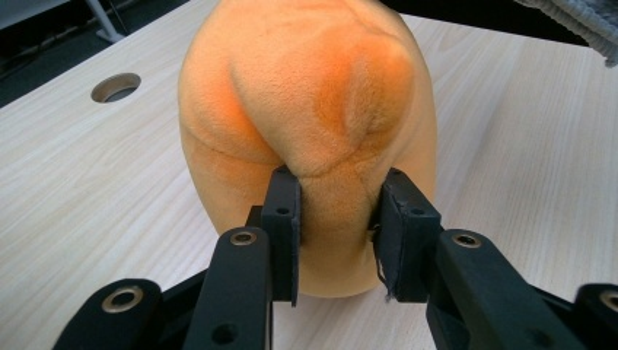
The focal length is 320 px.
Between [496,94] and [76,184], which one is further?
[496,94]

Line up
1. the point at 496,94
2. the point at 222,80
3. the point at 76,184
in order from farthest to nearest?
the point at 496,94
the point at 76,184
the point at 222,80

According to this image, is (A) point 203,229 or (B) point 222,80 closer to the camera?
(B) point 222,80

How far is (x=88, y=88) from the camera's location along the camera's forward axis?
1.063 feet

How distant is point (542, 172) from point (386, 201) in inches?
7.13

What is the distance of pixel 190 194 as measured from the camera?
224mm

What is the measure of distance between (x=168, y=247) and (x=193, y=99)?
136 millimetres

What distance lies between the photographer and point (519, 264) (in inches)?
6.78

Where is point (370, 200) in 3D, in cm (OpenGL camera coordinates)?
(1.9, -0.8, -9.3)

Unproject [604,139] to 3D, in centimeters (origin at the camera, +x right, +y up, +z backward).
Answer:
(21.0, 2.5, -22.2)

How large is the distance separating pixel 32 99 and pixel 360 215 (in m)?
0.385

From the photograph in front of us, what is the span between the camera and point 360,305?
16.6 centimetres

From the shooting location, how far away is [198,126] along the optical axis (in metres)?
0.097

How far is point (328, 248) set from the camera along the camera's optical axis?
0.319 feet

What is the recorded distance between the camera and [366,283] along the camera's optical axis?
0.402 ft

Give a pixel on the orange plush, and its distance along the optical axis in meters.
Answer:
[306, 110], 0.081 meters

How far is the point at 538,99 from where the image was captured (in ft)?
0.834
